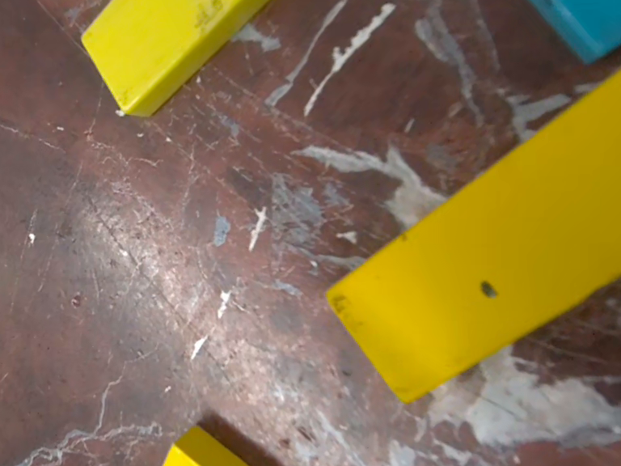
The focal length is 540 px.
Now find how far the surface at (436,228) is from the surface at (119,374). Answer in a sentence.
As the crow flies, the surface at (119,374) to the surface at (436,228) is 112 millimetres.
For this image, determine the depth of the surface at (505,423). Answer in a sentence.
Seen from the camera, the surface at (505,423) lies at a depth of 152 millimetres.
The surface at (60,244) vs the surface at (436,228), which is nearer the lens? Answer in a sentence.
Of the surface at (60,244) and the surface at (436,228), the one in front from the camera's view is the surface at (436,228).
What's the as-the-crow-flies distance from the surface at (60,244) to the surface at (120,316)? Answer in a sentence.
The vector from the surface at (60,244) to the surface at (120,316) has a length of 34 millimetres.
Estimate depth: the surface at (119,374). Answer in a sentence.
Relative to the camera, the surface at (119,374) sits at a depth of 180 millimetres.
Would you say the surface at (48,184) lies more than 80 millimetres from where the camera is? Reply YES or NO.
YES
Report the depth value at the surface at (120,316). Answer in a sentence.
The image puts the surface at (120,316) at a depth of 178 millimetres.
